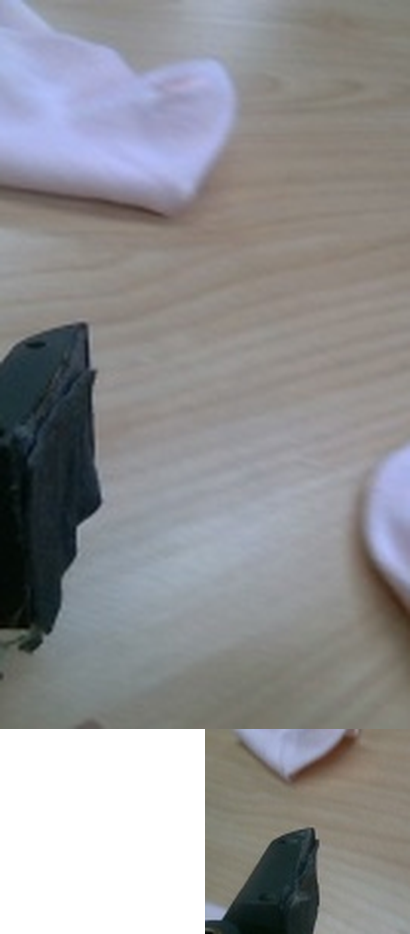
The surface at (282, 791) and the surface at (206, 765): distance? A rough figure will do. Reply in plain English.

Approximately 9 centimetres.

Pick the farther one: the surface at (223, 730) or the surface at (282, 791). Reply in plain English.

Probably the surface at (223, 730).

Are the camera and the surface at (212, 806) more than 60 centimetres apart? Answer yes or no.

No

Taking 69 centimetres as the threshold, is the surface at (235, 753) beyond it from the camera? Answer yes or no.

No

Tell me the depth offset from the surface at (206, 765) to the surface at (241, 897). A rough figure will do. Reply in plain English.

I'd say -26 centimetres.

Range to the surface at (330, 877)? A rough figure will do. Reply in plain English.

22 centimetres or so.

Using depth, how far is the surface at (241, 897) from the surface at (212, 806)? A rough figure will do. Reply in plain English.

About 23 centimetres apart.

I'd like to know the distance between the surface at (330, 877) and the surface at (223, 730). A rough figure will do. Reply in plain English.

About 19 centimetres apart.

